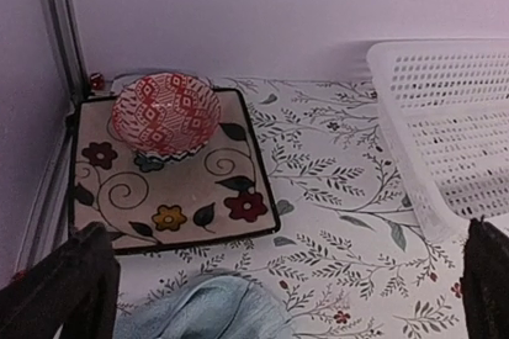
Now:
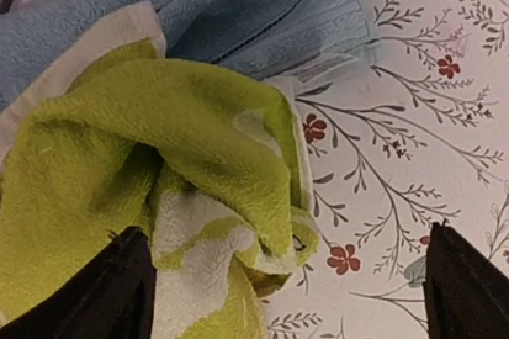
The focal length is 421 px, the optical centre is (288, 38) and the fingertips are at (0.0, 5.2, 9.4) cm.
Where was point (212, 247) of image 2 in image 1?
out of view
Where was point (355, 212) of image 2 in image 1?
out of view
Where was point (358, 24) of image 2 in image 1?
[275, 315]
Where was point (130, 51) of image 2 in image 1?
out of view
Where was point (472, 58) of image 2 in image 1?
[356, 306]
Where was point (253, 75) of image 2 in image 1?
out of view
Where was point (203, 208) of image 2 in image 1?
out of view
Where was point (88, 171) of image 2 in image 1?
out of view
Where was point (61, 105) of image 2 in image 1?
out of view
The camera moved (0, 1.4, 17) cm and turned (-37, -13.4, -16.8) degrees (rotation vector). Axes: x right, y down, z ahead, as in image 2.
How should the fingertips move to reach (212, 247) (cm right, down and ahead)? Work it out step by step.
Same point in image 1: out of view, so can't triangulate
Depth ~ 13.1 cm
Right of the camera ~ -2.6 cm
Down from the camera ~ 7.2 cm
Offset = (right, down, depth) - fingertips = (-2.6, 7.2, 13.1) - (0.0, 5.2, 9.4) = (-2.6, 2.0, 3.7) cm
Between the fingers? no
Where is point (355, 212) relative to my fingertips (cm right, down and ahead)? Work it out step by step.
Same point in image 1: out of view, so can't triangulate
Depth ~ 21.4 cm
Right of the camera ~ 3.7 cm
Down from the camera ~ 9.5 cm
Offset = (right, down, depth) - fingertips = (3.7, 9.5, 21.4) - (0.0, 5.2, 9.4) = (3.7, 4.3, 12.0) cm
Between the fingers? no
